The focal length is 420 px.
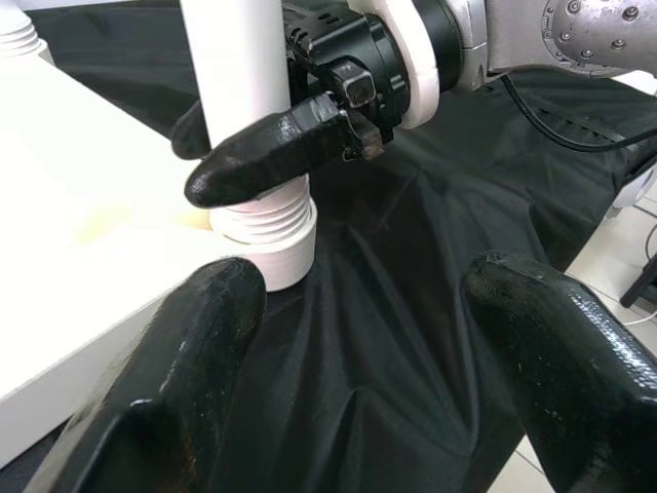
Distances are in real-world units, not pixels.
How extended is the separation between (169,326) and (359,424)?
128 mm

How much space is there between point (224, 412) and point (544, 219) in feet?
0.883

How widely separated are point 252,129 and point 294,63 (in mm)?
43

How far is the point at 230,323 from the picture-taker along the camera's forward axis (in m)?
0.077

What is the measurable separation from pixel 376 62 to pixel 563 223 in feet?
0.646

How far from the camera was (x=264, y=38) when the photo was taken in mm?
140

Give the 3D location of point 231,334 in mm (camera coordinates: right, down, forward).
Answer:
(-19, 16, 77)

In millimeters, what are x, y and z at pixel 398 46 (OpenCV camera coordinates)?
(25, -75, 156)

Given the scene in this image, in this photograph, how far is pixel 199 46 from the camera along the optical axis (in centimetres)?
14.1

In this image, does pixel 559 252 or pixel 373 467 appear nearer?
pixel 373 467

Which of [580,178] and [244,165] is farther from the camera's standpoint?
[580,178]

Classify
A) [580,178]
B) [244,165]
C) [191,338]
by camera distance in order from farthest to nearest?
1. [580,178]
2. [244,165]
3. [191,338]

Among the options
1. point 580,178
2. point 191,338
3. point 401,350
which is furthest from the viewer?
point 580,178

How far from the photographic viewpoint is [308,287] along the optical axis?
221mm

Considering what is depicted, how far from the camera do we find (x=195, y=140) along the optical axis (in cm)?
18.9

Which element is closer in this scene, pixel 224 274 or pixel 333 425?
pixel 224 274

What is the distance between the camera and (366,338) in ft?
0.659

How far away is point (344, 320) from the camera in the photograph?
207 millimetres

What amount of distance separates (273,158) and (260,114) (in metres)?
0.020

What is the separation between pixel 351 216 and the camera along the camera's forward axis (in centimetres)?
26.0

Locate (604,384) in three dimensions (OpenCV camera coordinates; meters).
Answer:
(0.038, 0.019, 0.057)

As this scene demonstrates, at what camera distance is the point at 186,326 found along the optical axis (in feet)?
0.218
